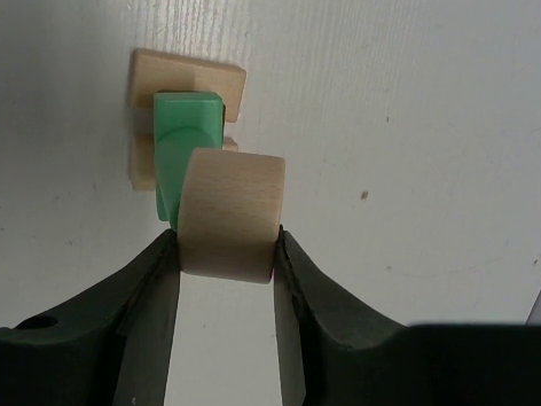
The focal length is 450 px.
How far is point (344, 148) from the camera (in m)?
0.299
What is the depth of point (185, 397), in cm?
34.9
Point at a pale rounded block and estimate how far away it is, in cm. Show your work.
Location: (229, 216)
Opposite edges: (222, 277), (237, 153)
Size in the image = √((237 − 222)² + (277 − 153)²) = 125 px
Actual size ≈ 4.0 cm
Distance = focal length × actual size ÷ size in the image = 450 × 4.0 ÷ 125 = 14.4 cm
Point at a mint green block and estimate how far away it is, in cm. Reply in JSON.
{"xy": [189, 118], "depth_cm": 20.2}
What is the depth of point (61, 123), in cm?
24.3
